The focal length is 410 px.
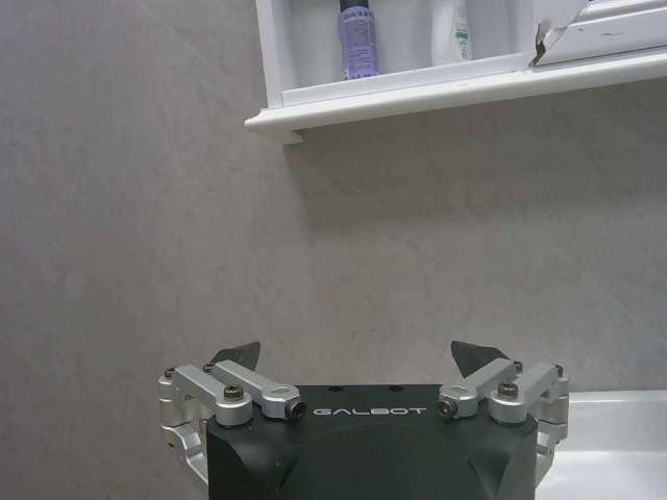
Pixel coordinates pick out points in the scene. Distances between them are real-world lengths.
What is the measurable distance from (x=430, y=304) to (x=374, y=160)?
0.657 feet

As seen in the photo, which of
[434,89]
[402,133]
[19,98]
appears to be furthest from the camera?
[19,98]

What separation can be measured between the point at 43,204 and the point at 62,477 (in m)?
0.450

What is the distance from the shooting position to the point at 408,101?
1.293 ft

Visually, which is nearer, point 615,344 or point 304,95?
point 304,95

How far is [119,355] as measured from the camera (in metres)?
0.618

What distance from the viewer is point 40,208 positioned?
1.979 feet

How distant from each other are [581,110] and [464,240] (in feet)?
0.660

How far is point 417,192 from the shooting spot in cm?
52.0

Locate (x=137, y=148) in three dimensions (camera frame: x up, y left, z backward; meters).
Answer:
(0.148, 0.275, -0.566)

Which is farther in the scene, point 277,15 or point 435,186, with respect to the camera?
point 435,186

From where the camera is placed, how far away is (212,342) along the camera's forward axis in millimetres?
592

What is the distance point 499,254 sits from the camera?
1.700ft

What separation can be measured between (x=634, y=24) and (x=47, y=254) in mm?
769

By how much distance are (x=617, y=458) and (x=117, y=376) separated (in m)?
0.692

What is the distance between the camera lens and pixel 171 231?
57.5cm

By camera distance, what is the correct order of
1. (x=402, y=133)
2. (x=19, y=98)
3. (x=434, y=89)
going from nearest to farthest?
(x=434, y=89), (x=402, y=133), (x=19, y=98)

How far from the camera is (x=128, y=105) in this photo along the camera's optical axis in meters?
0.560

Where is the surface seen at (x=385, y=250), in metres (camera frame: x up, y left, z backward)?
(0.005, -0.065, -0.536)

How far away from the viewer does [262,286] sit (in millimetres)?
567

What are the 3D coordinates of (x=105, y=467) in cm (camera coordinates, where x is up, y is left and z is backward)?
(-34.4, 37.2, -65.6)

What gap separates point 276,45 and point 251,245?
251 millimetres

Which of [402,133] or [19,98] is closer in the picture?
[402,133]
